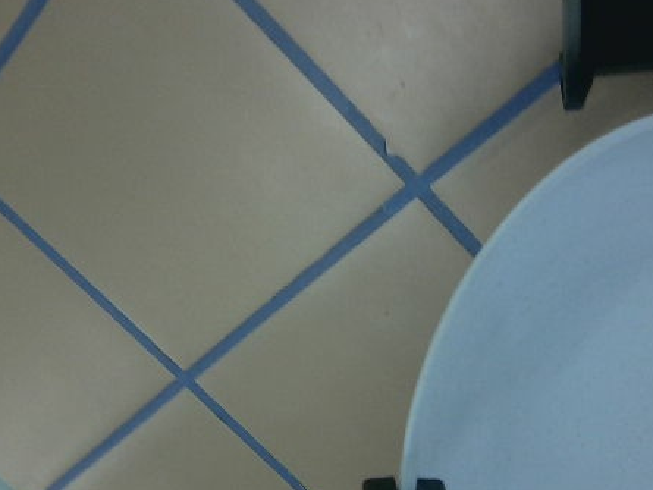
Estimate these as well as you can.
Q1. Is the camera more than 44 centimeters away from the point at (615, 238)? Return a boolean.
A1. false

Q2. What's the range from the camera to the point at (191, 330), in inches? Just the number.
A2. 19.0

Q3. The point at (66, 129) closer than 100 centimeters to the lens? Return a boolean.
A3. true

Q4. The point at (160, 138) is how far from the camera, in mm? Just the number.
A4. 426

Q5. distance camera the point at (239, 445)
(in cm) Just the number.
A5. 52.1

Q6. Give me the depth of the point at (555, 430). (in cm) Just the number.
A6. 21.5

